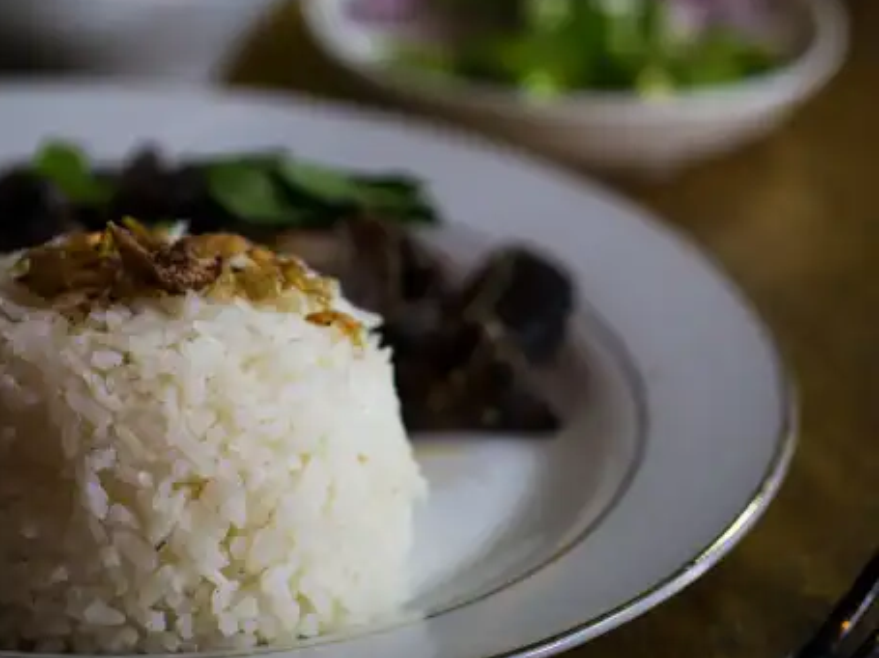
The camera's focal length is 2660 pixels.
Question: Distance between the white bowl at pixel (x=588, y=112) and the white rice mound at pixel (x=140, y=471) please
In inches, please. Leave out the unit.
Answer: 6.9

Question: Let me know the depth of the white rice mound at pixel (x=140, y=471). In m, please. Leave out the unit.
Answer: 0.426

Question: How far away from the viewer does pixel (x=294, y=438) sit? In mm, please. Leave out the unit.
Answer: 437

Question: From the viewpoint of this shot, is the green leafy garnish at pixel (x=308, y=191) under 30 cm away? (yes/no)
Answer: No

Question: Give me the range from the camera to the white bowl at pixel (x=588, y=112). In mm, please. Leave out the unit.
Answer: 563

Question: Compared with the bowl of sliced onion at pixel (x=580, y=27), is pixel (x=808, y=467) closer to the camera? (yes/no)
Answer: Yes

